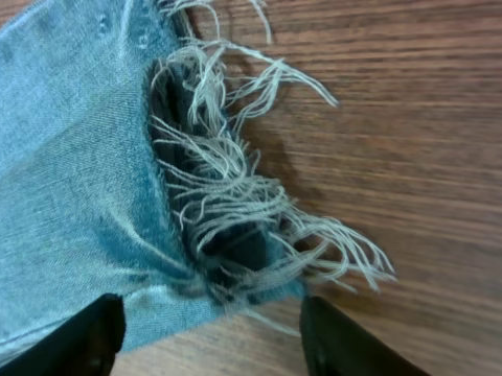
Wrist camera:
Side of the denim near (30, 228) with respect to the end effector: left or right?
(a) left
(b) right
a

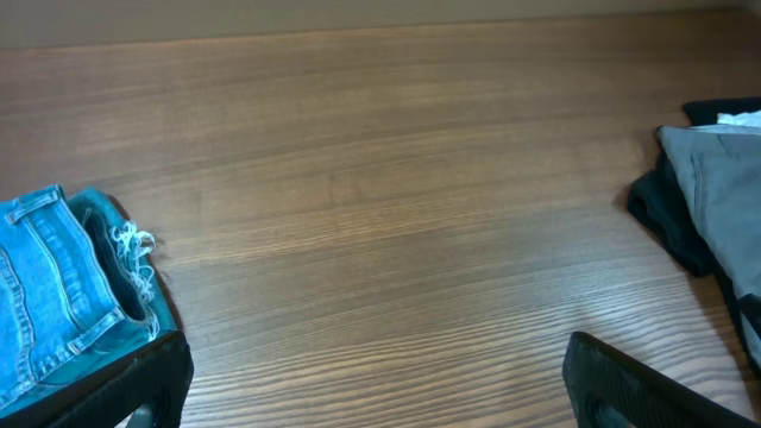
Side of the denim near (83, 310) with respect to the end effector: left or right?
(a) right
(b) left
b

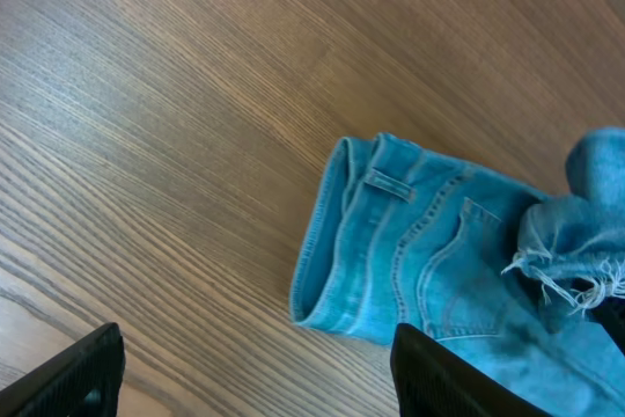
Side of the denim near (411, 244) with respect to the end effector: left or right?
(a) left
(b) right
b

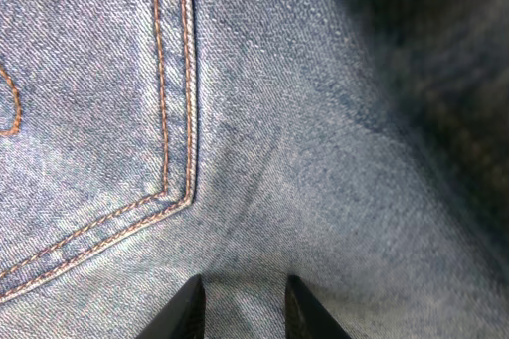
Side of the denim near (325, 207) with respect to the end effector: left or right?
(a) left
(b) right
b

